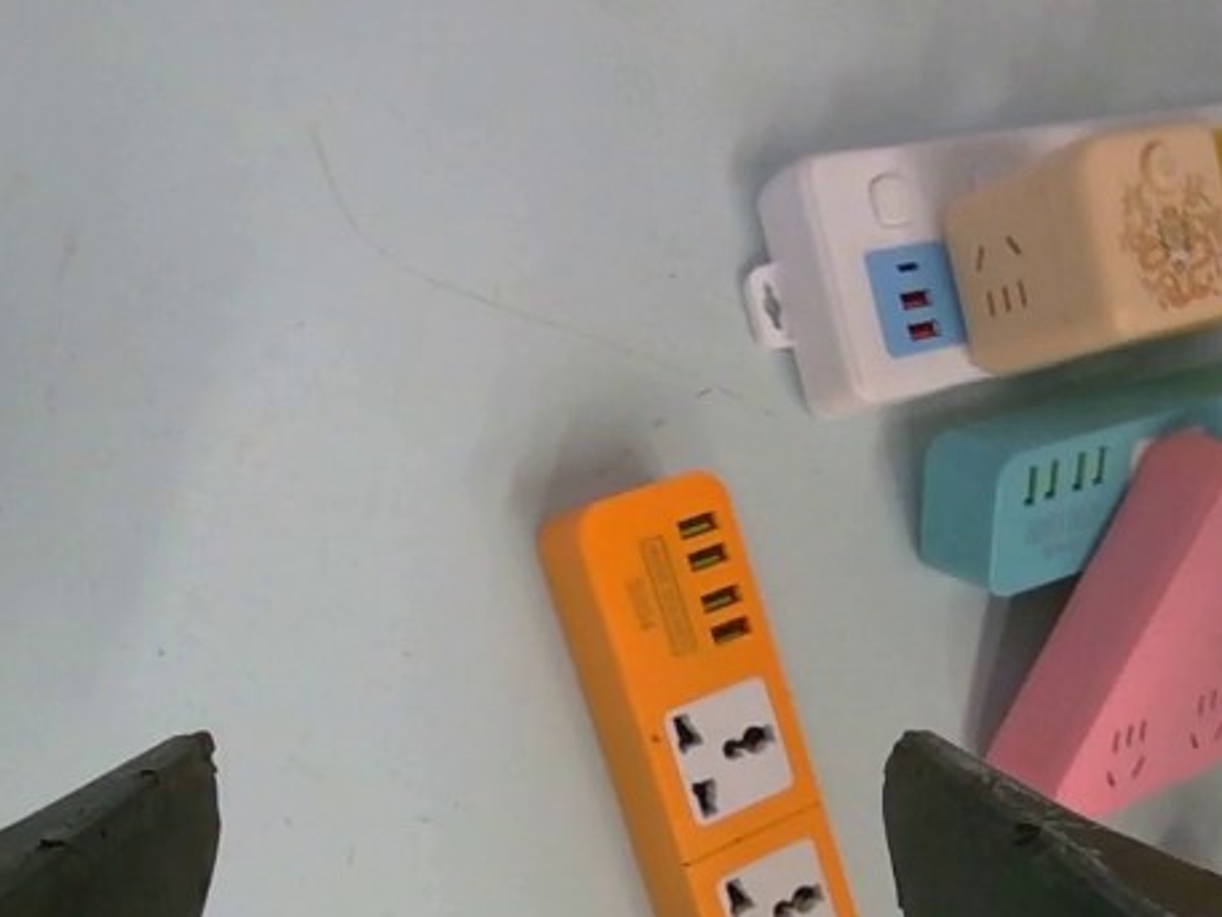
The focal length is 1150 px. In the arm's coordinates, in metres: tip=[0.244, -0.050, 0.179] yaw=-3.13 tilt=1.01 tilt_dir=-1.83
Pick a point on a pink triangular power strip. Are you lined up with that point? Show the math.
Pink triangular power strip: pixel (1185, 667)
Spot straight below the gripper: (304, 742)
Error right in the picture ~ 0.280 m
Error up in the picture ~ 0.022 m
Picture right, in the arm's axes = (cos(yaw), sin(yaw)) = (cos(-3.13), sin(-3.13)) = (-1.000, -0.012)
Picture up, in the arm's axes = (-sin(yaw), cos(yaw)) = (0.012, -1.000)
Move = error right * picture right + error up * picture up = 0.280 * (-1.000, -0.012) + 0.022 * (0.012, -1.000) = (-0.280, -0.025) m
Target = tip + move = (0.244, -0.050) + (-0.280, -0.025) = (-0.036, -0.075) m
Length of the move = sqrt((-0.280)**2 + (-0.025)**2) = 0.281 m
Lined up (within 0.02 m)? 0.281 >= 0.02, so no
